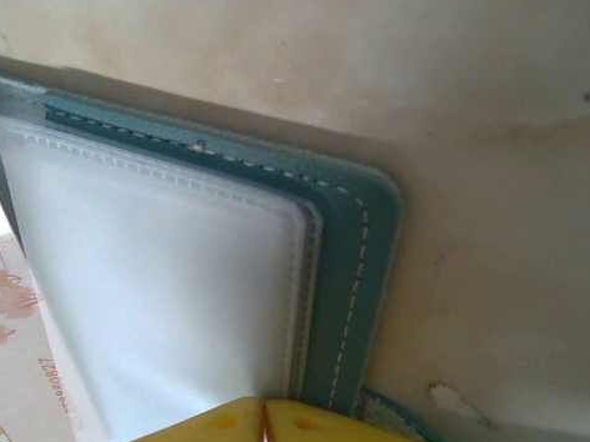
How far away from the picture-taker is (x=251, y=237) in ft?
0.229

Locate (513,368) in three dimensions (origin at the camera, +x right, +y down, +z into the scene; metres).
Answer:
(0.031, 0.021, 0.070)

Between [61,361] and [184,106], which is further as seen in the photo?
[61,361]

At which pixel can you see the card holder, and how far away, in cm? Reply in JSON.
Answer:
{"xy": [348, 267], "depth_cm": 6.8}

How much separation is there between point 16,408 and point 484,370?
101 millimetres

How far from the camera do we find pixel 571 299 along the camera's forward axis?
61mm

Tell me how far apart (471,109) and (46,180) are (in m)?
0.067

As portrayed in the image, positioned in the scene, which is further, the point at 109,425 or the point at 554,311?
the point at 109,425

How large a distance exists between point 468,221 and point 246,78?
3.4cm

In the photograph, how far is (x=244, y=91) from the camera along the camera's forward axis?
2.59 inches

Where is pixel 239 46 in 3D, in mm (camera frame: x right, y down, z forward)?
(-7, -22, 63)

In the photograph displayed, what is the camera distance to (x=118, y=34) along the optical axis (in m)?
0.069

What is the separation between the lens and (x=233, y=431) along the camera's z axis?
0.074 metres

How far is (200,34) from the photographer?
6.4cm

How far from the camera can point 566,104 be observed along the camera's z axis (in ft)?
0.168

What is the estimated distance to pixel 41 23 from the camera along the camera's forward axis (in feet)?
0.243

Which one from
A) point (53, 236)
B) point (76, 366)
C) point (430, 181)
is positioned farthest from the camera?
point (76, 366)

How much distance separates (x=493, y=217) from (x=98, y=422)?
0.347 ft
